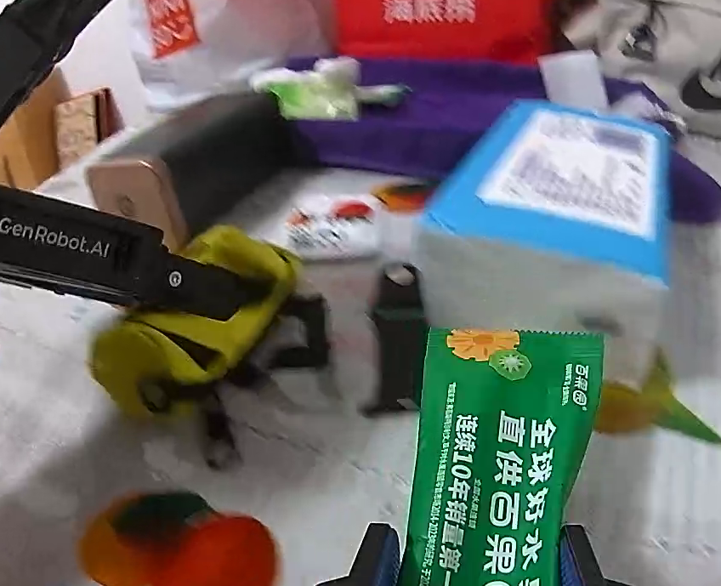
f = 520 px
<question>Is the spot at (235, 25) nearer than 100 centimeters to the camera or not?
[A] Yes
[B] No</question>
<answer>A</answer>
